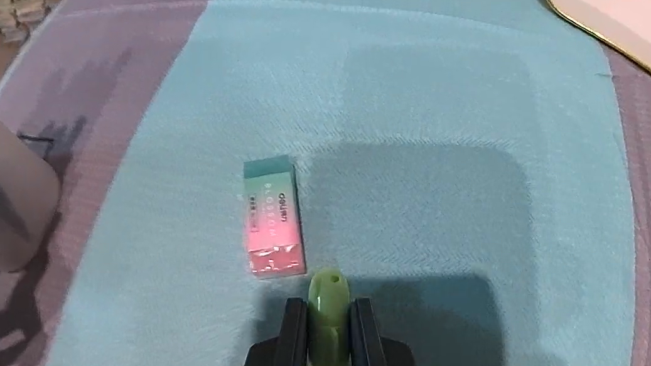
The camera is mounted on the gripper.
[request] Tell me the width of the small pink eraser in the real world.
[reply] 0.020 m.
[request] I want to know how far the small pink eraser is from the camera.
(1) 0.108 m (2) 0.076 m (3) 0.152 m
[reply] (3)
